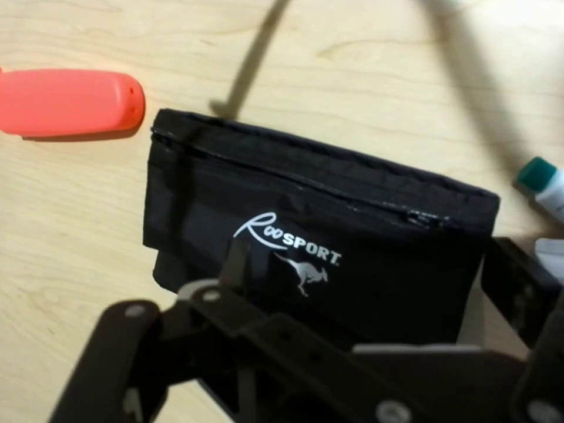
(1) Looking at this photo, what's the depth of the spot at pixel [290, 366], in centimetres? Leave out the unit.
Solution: 8.2
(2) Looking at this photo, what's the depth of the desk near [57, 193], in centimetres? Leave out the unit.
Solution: 31.0
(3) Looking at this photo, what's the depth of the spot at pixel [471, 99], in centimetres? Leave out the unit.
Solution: 17.4
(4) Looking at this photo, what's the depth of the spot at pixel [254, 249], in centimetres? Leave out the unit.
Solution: 20.0
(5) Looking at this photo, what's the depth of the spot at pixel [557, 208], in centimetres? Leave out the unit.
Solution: 15.5
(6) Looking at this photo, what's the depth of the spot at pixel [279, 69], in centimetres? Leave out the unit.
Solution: 21.2
